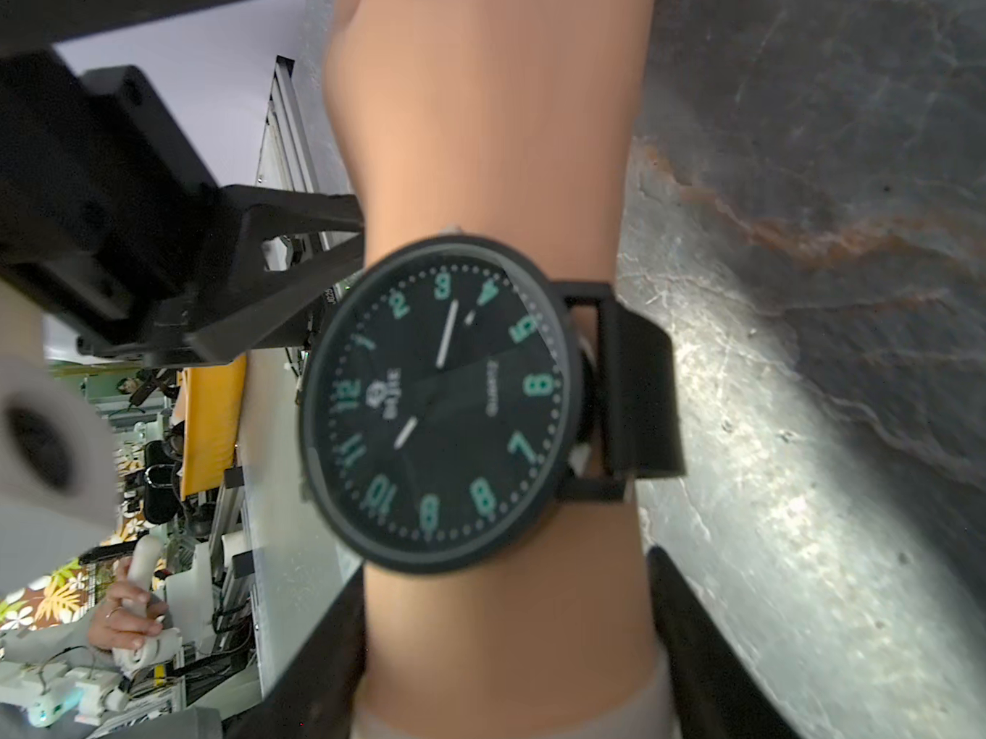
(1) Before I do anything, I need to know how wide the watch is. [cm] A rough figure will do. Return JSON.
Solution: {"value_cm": 6}
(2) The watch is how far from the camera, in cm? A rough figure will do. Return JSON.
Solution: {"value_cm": 7}
